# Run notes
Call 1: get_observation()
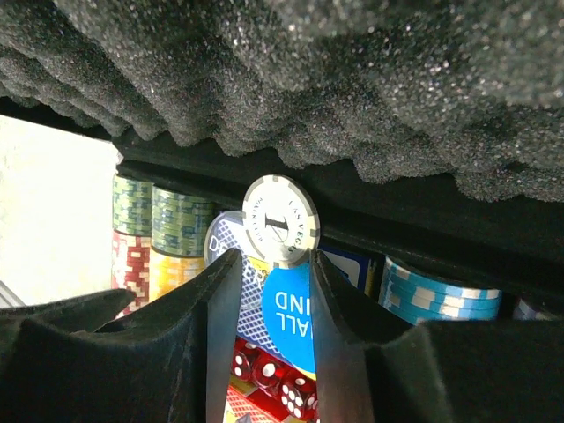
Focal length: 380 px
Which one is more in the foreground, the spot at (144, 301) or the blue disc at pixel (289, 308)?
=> the blue disc at pixel (289, 308)
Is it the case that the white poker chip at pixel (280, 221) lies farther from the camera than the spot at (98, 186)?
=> no
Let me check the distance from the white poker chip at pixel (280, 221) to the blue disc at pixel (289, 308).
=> 1.6 inches
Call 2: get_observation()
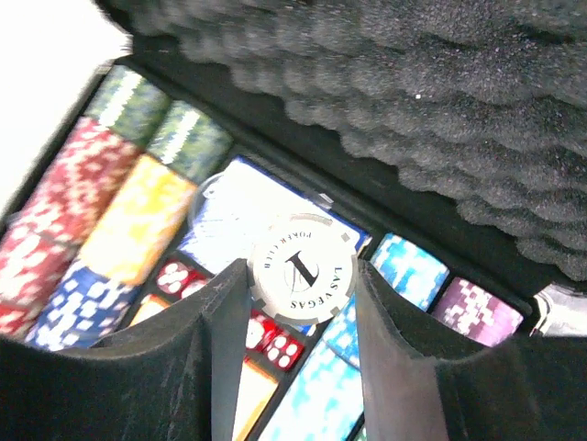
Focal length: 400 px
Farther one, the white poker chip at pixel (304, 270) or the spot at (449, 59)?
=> the white poker chip at pixel (304, 270)
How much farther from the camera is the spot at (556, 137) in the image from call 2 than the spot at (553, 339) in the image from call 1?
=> 3.2 inches
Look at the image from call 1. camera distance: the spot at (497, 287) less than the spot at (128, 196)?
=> yes
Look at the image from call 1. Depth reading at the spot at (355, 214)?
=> 5.7 inches
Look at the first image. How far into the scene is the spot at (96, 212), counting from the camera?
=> 14.2 inches
